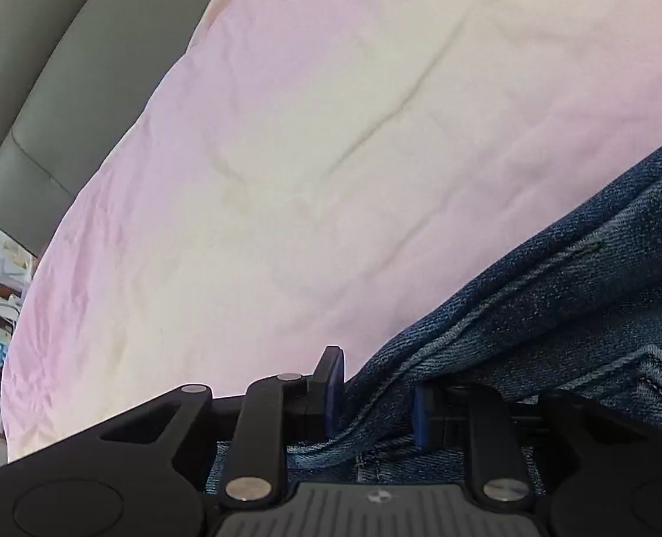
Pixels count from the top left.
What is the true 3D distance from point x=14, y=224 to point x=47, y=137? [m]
My estimate is 0.396 m.

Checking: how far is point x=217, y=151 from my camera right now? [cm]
Somewhere near 47.0 cm.

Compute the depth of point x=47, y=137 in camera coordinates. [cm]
99.3 cm from the camera.

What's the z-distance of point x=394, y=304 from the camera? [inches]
That's 9.6 in.

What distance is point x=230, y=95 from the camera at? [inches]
19.8 in from the camera.

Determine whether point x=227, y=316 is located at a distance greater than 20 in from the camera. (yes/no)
no

